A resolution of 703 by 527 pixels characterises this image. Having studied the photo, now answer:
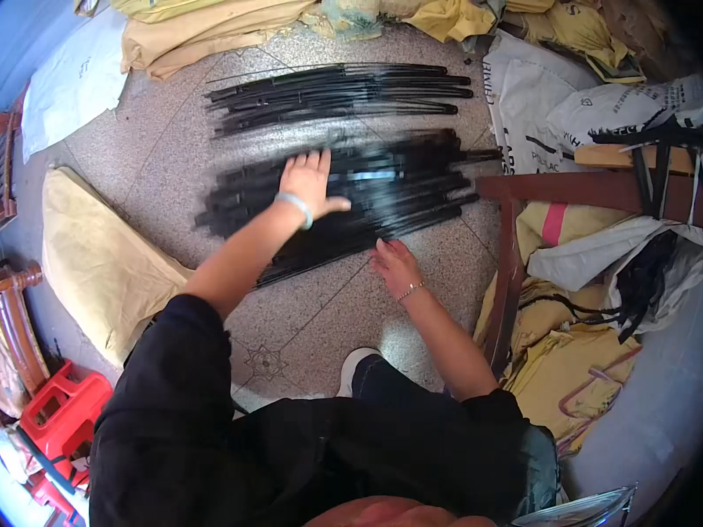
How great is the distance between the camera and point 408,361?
0.635m

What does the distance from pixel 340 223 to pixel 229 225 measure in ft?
0.760

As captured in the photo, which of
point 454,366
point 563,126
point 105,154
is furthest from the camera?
point 105,154

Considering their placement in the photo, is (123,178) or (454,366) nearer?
(454,366)

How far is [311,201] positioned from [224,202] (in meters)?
0.205

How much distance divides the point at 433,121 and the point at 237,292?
0.496 m

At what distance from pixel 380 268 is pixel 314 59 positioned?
1.555ft

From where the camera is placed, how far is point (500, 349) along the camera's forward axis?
1.566 ft

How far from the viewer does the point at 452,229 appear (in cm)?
55.3

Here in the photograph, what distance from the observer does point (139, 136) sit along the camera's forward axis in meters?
0.479

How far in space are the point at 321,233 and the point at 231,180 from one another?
0.213 meters

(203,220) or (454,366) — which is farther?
(203,220)

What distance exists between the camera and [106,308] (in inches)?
14.41

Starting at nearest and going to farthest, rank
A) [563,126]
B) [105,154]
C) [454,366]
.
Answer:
1. [454,366]
2. [563,126]
3. [105,154]

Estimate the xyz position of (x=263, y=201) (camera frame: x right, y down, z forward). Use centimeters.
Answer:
(-16.9, -12.0, 49.1)

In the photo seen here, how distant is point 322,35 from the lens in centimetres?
43.6

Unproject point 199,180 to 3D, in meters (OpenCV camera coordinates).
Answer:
(-0.335, -0.184, 0.510)

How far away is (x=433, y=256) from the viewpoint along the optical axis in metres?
0.569

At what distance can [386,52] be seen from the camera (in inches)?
18.01

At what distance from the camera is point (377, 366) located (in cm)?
47.3

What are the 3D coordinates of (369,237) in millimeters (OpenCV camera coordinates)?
(37, -52, 548)

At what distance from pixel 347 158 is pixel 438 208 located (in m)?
0.214
